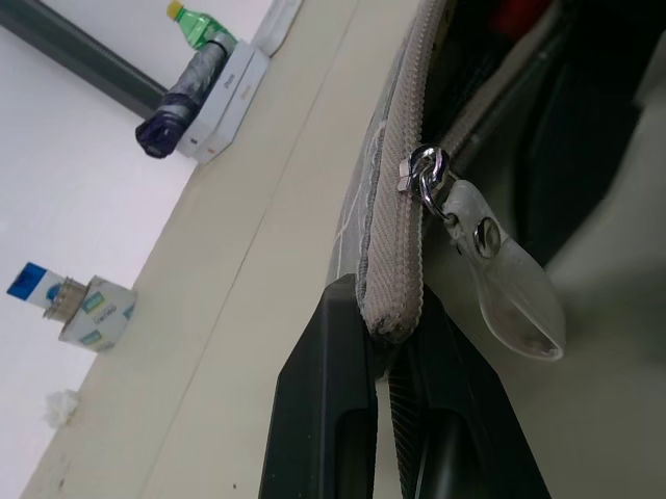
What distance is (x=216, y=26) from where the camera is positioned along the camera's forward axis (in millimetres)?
622

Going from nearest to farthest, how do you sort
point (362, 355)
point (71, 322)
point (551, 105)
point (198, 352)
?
point (362, 355) < point (551, 105) < point (198, 352) < point (71, 322)

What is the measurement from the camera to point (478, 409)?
0.060 meters

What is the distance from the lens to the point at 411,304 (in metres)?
0.065

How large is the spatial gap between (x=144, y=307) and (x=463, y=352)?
0.488 meters

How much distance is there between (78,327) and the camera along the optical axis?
49.2cm

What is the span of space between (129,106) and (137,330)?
1.922 feet

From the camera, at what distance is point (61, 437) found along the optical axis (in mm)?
496

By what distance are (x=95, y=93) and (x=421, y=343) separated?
38.93 inches

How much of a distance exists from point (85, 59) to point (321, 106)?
679mm

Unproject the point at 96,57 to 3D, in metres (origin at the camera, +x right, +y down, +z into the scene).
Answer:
(-0.453, -0.374, 0.780)

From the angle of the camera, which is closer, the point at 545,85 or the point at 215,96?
the point at 545,85

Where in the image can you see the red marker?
(517, 14)

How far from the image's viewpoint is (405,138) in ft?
0.247

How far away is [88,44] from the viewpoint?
2.531ft

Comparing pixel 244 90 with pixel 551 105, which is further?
pixel 244 90

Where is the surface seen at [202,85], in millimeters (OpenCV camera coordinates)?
(-178, -228, 560)

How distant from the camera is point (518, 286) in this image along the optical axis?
0.082 metres
